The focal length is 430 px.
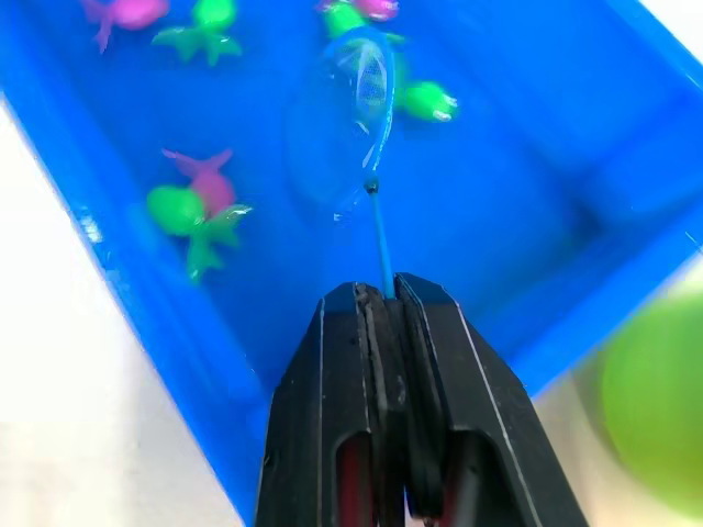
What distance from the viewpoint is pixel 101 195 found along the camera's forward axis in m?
0.115

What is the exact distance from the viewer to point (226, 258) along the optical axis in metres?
0.157

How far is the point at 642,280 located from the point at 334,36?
0.158 meters

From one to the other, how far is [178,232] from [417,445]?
12.0cm

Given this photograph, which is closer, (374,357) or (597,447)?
(374,357)

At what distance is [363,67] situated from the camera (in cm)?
16.3

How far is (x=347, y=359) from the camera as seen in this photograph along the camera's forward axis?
64mm

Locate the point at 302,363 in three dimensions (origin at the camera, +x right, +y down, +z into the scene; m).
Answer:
(-0.007, 0.016, 0.065)

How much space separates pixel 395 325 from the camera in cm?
7.5

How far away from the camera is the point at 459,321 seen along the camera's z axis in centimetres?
7.1

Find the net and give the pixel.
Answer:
(354,103)

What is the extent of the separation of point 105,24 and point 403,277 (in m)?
0.172

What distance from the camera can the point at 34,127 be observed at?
11.5cm

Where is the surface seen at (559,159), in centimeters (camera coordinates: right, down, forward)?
(9.7, -4.7, 19.9)

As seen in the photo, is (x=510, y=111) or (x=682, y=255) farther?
(x=510, y=111)

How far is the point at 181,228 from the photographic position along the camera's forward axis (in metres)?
0.151

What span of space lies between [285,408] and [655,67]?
0.180m
